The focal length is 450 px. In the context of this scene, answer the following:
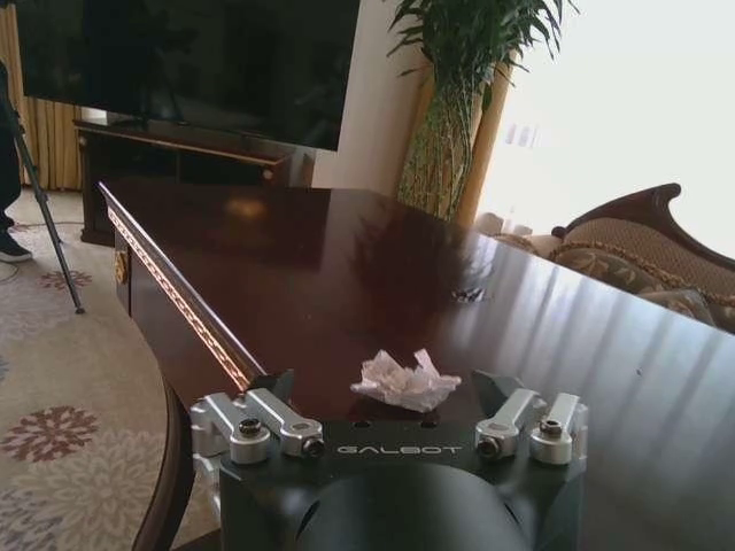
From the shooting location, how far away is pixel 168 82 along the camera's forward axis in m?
2.186

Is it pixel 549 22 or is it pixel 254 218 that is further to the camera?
pixel 549 22

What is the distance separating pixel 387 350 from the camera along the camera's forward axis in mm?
307

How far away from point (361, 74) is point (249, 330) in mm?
2553

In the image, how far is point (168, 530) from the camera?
2.318ft

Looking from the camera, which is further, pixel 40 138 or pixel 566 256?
pixel 40 138

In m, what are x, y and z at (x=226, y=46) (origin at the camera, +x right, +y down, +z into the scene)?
(-0.660, -1.120, 2.144)

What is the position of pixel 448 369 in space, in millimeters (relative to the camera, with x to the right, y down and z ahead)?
(56, 60, 297)

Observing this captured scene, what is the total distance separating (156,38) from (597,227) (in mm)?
2126

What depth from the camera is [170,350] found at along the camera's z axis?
433mm

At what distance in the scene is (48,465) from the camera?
107.2 centimetres

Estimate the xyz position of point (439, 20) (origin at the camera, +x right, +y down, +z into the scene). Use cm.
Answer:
(31.1, -107.4, 184.9)

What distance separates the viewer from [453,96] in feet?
6.426

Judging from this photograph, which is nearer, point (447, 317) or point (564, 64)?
point (447, 317)

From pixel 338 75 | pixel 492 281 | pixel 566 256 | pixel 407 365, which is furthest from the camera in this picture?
pixel 338 75

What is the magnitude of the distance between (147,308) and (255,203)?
0.197 m

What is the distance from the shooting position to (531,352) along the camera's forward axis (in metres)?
0.337

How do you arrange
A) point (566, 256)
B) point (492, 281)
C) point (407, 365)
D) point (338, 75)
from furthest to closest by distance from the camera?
point (338, 75), point (566, 256), point (492, 281), point (407, 365)

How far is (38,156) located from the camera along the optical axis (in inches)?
110.11

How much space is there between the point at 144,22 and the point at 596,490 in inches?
100.24

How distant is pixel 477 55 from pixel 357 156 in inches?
42.26

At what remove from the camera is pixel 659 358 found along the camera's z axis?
36.5cm

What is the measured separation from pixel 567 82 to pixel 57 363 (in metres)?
2.552
